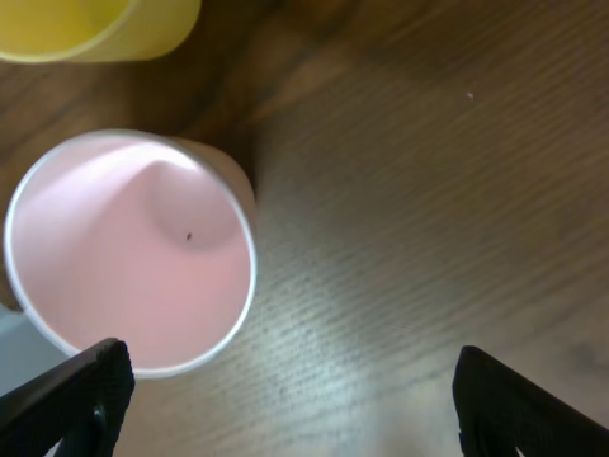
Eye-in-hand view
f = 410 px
- In the gripper's frame, what's the up/down move from the current aim to the yellow bowl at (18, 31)?
- Just 0.074 m up.
- remaining fingertip advance to the pink cup?
- It's 0.088 m.
- How far forward along the tool axis does the yellow bowl sit relative to the gripper's fingertips?
- 0.064 m ahead.
